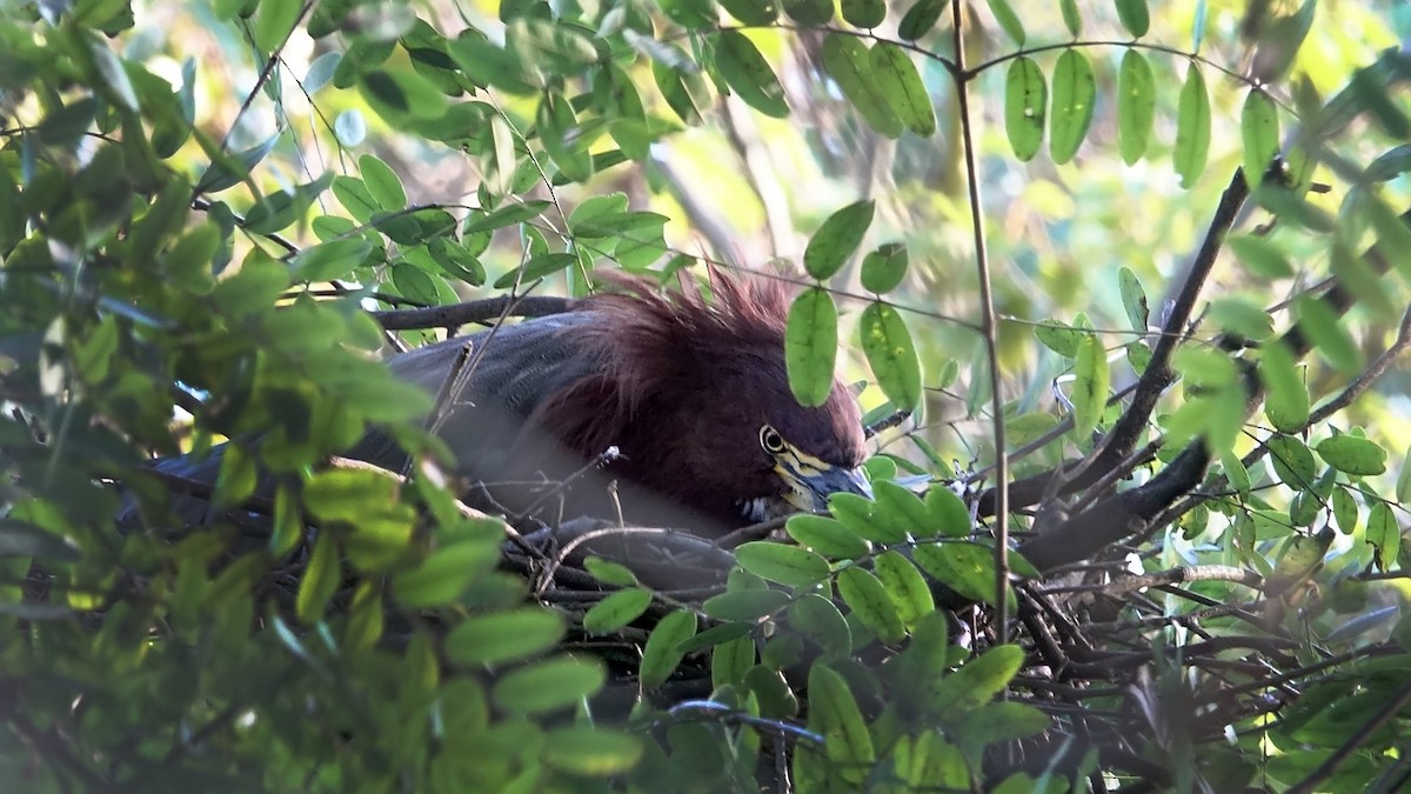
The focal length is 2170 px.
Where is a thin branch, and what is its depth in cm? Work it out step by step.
Position in the image: (472, 313)
Opposite edges: (373, 318), (574, 301)
Size in the image = √((574 - 373)² + (318 - 301)²) = 202 px
Real size ≈ 10.2 cm
Distance from the camera = focal length · real size / size in the image = 2170 · 10.2 / 202 = 109.6 cm
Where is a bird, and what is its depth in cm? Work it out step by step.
Position in the image: (635, 409)
Opposite edges: (172, 466), (861, 421)
Size in the image = √((861 - 172)² + (466 - 421)²) = 690 px
Real size ≈ 39.4 cm
Distance from the camera = focal length · real size / size in the image = 2170 · 39.4 / 690 = 123.9 cm
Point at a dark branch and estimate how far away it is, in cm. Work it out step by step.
Position in the image: (1149, 378)
Opposite edges: (982, 515), (1248, 182)
Size in the image = √((1248 - 982)² + (515 - 182)²) = 426 px
Real size ≈ 18.7 cm
Distance from the camera = focal length · real size / size in the image = 2170 · 18.7 / 426 = 95.3 cm
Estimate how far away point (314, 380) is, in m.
0.705
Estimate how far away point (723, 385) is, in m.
1.250
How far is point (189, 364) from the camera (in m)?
0.706
